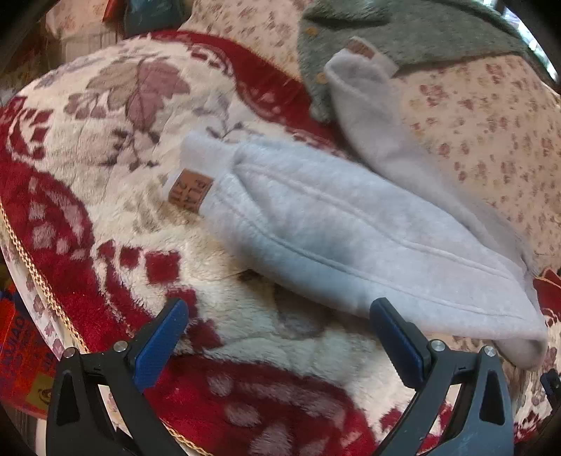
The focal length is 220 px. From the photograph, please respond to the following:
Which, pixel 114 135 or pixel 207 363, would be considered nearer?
pixel 207 363

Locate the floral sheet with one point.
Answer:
(491, 122)

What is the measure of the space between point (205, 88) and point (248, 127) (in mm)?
95

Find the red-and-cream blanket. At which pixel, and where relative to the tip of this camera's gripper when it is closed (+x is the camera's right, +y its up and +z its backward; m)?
(105, 196), offset (-0.183, 0.076, -0.038)

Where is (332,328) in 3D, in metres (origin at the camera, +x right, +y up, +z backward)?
(0.037, -0.065, -0.137)

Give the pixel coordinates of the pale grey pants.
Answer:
(350, 228)

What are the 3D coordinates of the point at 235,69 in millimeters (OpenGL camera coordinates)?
(-80, 301, -299)

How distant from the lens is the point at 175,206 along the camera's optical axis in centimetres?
17.4

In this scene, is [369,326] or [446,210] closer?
[369,326]

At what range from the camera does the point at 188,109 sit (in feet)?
0.80

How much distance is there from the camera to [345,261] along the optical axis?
0.13 metres

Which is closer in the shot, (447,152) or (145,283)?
(145,283)

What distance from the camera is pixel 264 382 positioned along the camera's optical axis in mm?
113

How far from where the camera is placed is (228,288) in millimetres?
143

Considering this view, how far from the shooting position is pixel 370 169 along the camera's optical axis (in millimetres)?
303

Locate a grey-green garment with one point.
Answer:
(403, 31)

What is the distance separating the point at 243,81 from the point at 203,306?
370mm

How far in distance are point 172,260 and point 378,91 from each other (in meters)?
0.35

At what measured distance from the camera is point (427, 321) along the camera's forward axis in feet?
0.39

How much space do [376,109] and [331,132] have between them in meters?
0.10

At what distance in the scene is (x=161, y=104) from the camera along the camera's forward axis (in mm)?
208
